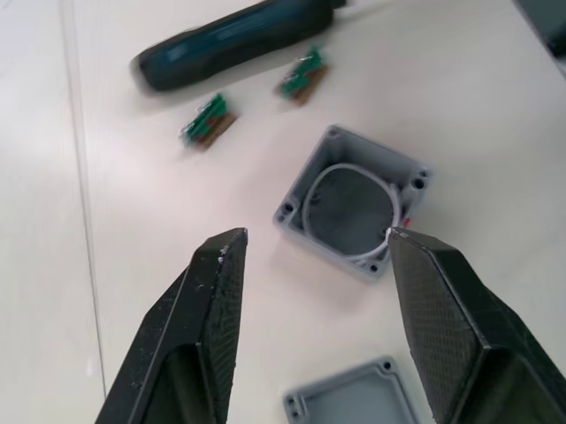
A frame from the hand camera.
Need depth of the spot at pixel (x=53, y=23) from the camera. about 34.9 centimetres
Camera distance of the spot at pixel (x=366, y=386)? about 20.6 centimetres
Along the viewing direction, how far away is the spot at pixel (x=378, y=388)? about 20.5 centimetres
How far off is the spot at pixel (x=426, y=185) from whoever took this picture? about 19.4 centimetres
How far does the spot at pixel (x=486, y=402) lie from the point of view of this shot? about 6.0 centimetres
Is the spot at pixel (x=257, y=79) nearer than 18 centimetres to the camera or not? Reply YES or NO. NO
